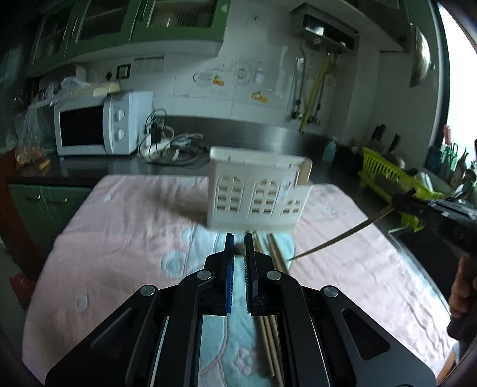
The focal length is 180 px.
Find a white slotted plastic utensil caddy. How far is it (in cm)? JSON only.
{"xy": [261, 191], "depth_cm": 31.2}
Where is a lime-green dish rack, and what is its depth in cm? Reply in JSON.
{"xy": [375, 164], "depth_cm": 65.7}
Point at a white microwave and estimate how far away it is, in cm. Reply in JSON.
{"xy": [90, 124], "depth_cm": 50.8}
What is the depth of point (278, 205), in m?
0.333
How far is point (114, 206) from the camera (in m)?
0.341
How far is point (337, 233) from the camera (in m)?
0.386
